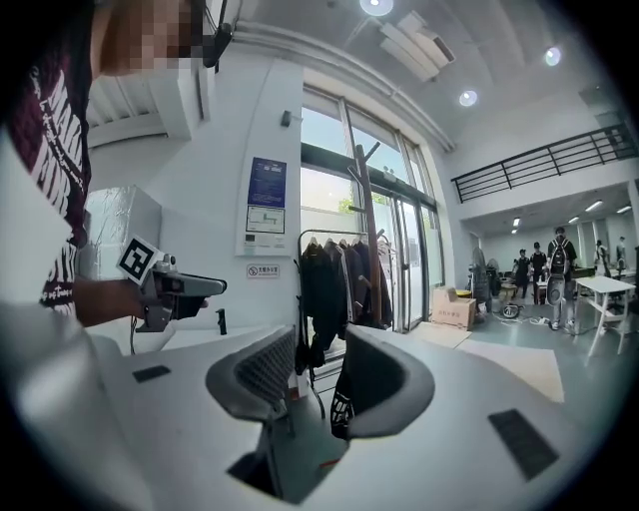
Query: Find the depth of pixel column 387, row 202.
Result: ~2.33 m
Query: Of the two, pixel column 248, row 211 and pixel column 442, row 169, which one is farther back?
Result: pixel column 442, row 169
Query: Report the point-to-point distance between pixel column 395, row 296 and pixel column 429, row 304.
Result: ~1.15 m
